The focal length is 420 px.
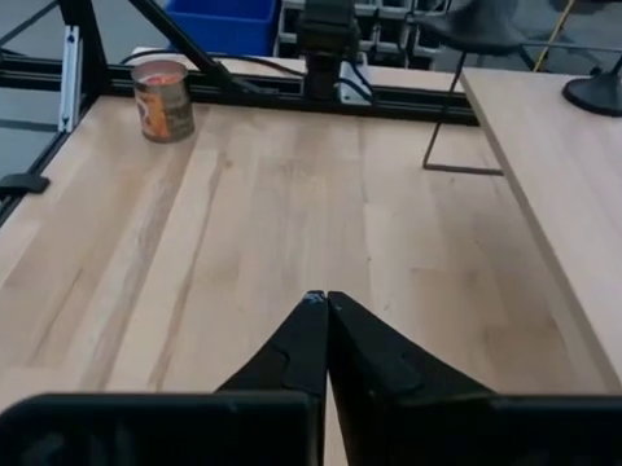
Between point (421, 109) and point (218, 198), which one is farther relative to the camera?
point (421, 109)

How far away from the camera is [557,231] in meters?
0.32

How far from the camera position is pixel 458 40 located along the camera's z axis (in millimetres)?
295

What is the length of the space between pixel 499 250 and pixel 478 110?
0.17 metres

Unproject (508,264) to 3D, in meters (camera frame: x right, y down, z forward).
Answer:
(0.224, 0.036, 0.491)

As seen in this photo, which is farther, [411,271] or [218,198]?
[218,198]

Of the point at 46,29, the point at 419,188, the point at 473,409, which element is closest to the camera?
the point at 473,409

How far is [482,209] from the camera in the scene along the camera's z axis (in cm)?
55.4

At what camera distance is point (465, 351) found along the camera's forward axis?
1.332 feet

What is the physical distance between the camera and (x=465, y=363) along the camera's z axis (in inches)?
15.64

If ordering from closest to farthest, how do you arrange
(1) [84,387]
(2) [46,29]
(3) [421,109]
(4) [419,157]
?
(1) [84,387] < (4) [419,157] < (3) [421,109] < (2) [46,29]

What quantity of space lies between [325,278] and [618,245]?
250 mm

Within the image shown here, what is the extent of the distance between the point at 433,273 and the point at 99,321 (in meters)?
0.35

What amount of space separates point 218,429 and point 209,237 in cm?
45.4

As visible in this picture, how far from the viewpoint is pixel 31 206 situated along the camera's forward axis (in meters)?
0.48

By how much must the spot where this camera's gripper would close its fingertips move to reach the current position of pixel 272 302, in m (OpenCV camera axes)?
(-0.042, 0.051, 0.314)

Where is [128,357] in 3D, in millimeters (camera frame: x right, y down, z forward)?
(-164, 113, 366)

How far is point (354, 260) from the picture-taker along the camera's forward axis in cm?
47.1

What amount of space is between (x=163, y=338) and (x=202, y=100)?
0.43 m

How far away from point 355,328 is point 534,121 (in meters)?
0.43

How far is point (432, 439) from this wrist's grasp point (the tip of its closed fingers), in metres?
0.06

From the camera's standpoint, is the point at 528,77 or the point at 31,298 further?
the point at 528,77

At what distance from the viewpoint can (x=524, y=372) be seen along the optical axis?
0.40 meters

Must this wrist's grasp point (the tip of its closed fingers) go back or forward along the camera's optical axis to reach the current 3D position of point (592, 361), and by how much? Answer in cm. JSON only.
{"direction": "forward", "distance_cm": 14.5}

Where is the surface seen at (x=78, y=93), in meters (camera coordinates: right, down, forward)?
(-0.355, -0.212, 0.614)

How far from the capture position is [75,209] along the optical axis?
1.596 ft

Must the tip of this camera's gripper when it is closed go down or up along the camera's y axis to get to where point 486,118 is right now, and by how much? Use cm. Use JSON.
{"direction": "up", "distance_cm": 13.3}
